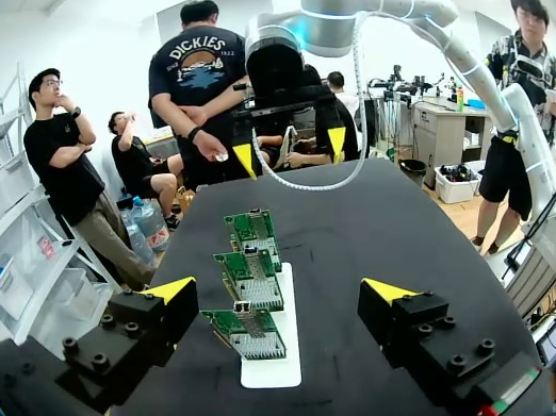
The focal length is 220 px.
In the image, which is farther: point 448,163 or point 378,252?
point 448,163

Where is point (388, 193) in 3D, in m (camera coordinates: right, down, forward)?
(0.294, -0.038, 0.546)

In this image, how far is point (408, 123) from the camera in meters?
1.979

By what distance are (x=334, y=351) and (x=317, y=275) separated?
0.486 ft

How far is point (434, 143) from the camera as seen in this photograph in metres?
1.530

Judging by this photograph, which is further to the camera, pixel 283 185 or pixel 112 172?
pixel 112 172

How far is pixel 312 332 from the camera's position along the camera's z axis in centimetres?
29.0

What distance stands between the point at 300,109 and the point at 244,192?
45.8 centimetres

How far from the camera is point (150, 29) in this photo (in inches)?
80.80

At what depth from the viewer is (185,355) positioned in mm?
273

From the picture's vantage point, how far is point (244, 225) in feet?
1.038

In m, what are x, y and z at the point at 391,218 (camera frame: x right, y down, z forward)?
(0.256, 0.026, 0.461)

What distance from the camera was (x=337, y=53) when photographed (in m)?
0.312

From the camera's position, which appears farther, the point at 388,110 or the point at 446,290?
the point at 388,110

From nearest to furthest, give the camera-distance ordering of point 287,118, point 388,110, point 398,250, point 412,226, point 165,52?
point 287,118 → point 398,250 → point 412,226 → point 165,52 → point 388,110

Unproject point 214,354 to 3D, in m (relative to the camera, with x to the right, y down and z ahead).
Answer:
(-0.094, 0.222, 0.275)

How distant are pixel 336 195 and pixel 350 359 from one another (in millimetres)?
423

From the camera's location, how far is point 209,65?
0.737 meters

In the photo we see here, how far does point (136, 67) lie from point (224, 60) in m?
2.483

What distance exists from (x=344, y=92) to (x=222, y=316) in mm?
2744

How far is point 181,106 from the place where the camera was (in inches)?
31.19

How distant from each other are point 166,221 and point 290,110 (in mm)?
1886

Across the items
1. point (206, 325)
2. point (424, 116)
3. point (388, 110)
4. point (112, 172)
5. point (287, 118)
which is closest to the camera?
point (287, 118)
